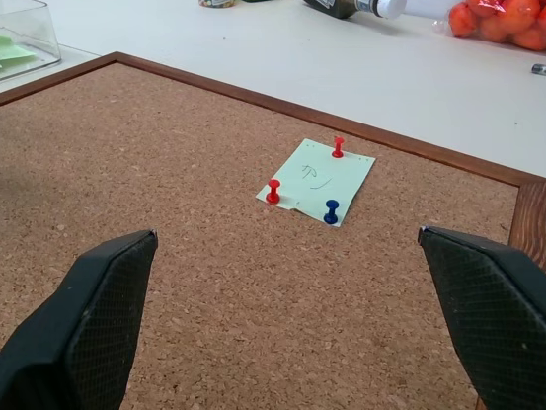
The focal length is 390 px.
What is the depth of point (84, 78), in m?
0.381
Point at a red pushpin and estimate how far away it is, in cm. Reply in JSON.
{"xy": [273, 197], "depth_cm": 23.0}
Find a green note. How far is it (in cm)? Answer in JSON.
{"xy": [315, 177], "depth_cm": 25.0}
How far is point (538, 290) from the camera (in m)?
0.065
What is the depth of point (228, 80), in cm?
37.2
